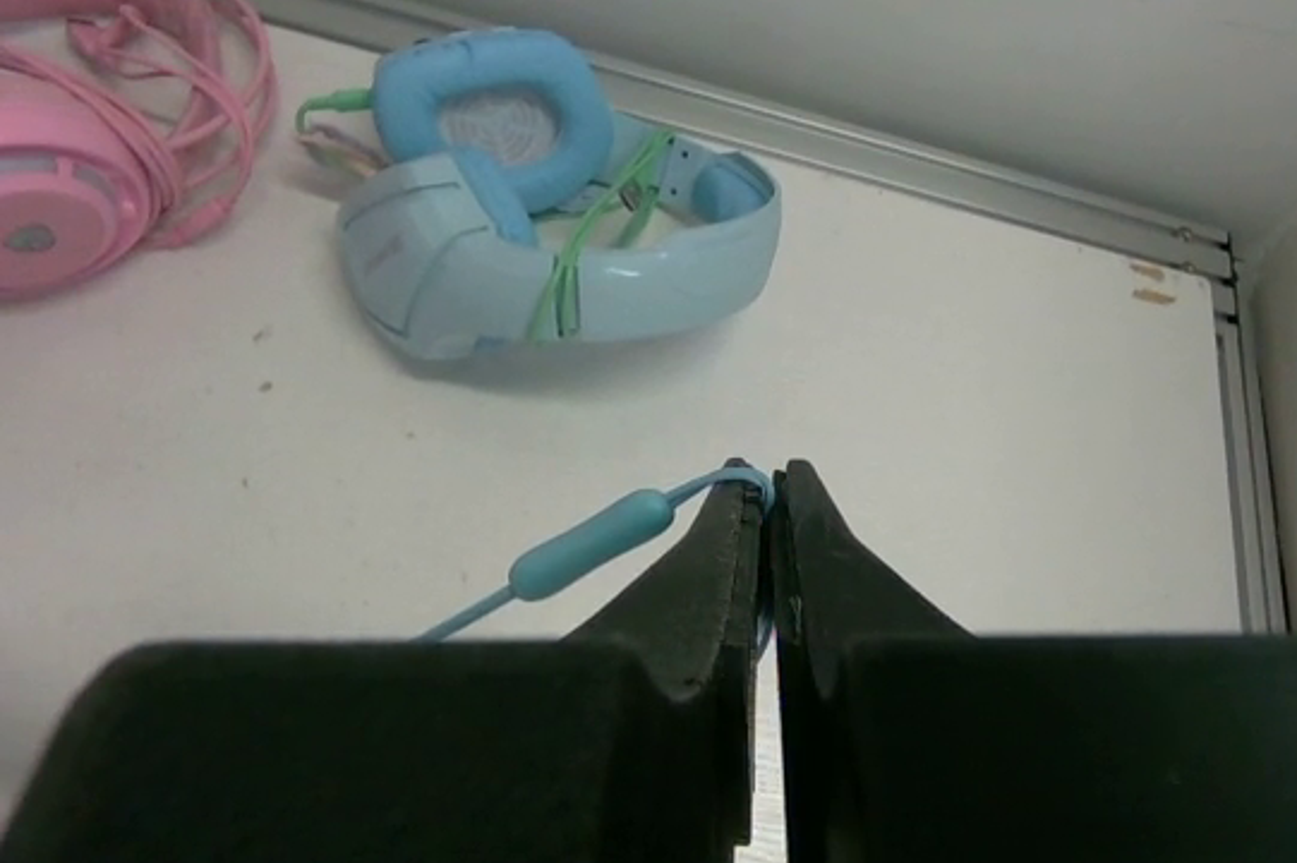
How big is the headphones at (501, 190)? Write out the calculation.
True size ≈ 20.4 cm
Endpoints: (342, 208), (757, 163)
Size in pixels = √((757 − 342)² + (208 − 163)²) = 417 px
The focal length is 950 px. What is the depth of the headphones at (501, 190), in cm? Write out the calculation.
Distance = focal length × true size / size in pixels = 950 × 20.4 / 417 = 46.5 cm
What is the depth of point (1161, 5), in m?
0.534
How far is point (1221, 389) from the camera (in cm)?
60.6
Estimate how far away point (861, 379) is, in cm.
53.0
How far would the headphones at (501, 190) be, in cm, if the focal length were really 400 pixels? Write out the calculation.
Distance = focal length × true size / size in pixels = 400 × 20.4 / 417 = 19.6 cm
